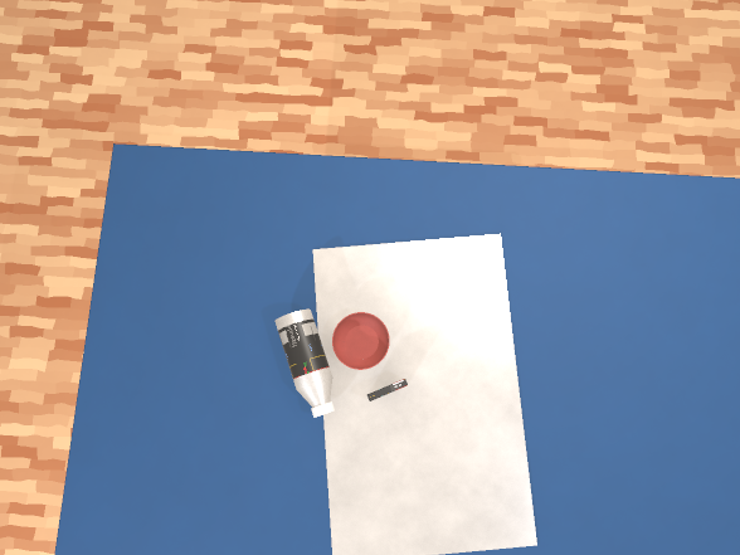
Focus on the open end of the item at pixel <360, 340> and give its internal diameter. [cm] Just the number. 7.8
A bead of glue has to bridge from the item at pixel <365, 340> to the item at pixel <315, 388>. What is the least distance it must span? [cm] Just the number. 1.3
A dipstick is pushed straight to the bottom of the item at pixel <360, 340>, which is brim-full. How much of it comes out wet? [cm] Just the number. 2.3
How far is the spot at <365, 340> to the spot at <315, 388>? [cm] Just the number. 10.4
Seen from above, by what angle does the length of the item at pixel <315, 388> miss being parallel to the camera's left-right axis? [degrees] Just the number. 71
